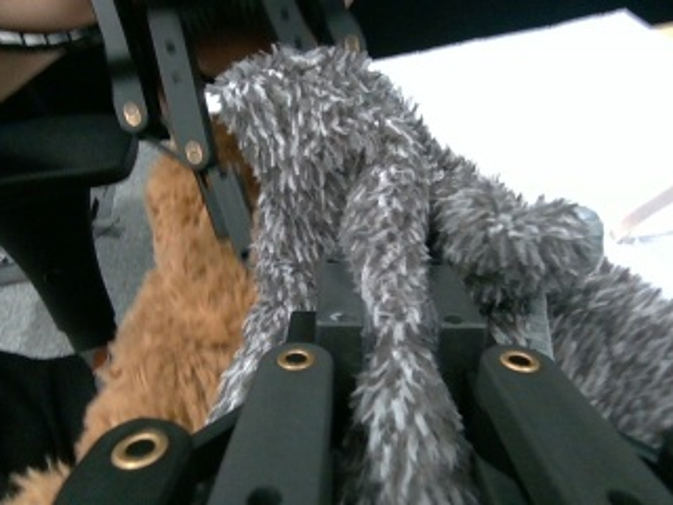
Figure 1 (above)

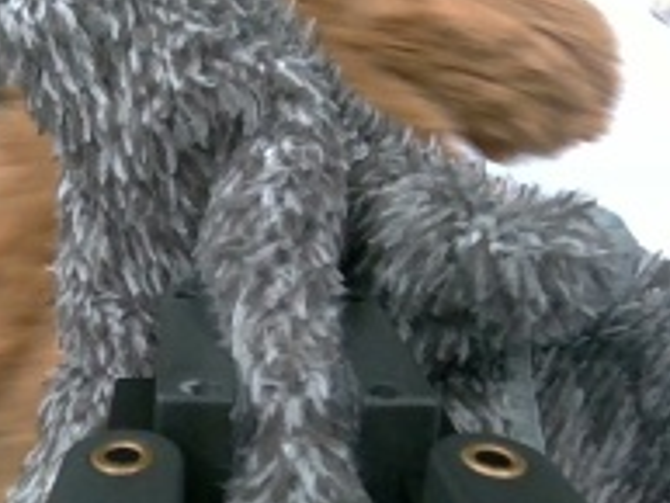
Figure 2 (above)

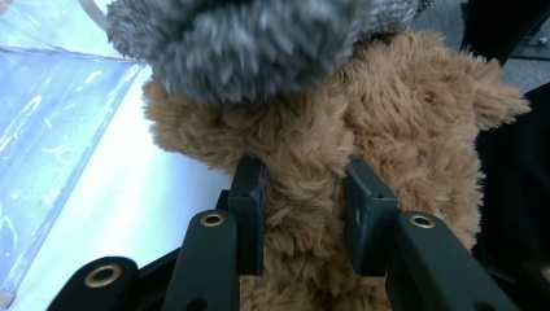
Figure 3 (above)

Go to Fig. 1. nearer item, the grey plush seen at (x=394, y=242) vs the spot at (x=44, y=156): the grey plush seen at (x=394, y=242)
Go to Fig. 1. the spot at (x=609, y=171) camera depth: 34.4 centimetres
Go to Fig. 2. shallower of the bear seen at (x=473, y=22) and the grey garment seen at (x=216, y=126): the grey garment
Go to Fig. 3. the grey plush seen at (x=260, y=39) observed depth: 7.5 centimetres
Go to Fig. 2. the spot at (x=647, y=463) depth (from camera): 10.6 centimetres
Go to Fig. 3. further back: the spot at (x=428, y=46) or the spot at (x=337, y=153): the spot at (x=428, y=46)
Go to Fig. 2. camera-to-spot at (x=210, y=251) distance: 9.0 centimetres
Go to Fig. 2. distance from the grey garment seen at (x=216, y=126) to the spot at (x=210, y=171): 0.6 centimetres
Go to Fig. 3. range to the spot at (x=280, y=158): 9.4 centimetres
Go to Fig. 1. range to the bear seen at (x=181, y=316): 14.7 centimetres
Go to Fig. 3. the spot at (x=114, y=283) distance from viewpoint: 5.2 centimetres
